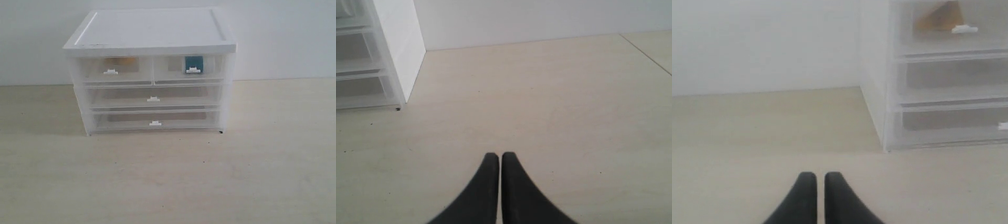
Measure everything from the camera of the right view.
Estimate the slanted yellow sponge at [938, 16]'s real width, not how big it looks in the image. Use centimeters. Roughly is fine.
About 3 cm, judging by the image.
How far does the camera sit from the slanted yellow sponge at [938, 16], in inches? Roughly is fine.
Around 15 in.
